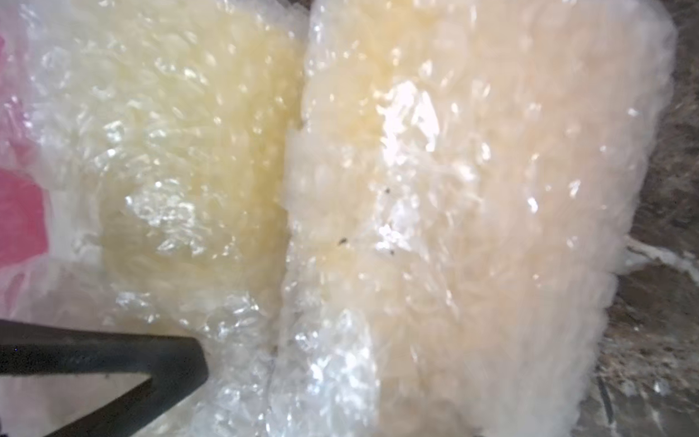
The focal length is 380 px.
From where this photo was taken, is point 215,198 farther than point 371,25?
Yes

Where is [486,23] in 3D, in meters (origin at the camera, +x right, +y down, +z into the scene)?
(0.025, -0.033, 0.067)

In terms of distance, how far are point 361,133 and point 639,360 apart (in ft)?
0.422

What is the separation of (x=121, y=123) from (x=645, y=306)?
0.595ft

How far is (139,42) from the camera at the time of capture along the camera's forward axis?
12.1 centimetres

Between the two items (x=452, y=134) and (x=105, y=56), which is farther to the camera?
(x=105, y=56)

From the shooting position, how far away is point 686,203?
11.7cm

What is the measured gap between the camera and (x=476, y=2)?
0.066 meters

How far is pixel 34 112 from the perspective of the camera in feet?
0.435

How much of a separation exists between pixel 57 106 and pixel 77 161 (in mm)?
15

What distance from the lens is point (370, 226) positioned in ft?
0.255

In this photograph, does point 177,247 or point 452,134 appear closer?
point 452,134

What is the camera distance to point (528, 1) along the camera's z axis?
0.068m

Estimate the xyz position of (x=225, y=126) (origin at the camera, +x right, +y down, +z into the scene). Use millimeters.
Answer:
(-36, -25, 122)

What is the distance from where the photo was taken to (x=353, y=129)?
79 millimetres

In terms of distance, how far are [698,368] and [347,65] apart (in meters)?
0.149

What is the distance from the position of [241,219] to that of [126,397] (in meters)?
0.064

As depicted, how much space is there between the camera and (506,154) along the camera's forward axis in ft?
0.236

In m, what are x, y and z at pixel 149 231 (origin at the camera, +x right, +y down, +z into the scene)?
(-0.061, 0.004, 0.129)

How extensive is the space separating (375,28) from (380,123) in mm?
16

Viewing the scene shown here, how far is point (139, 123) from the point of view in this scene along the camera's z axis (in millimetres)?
123
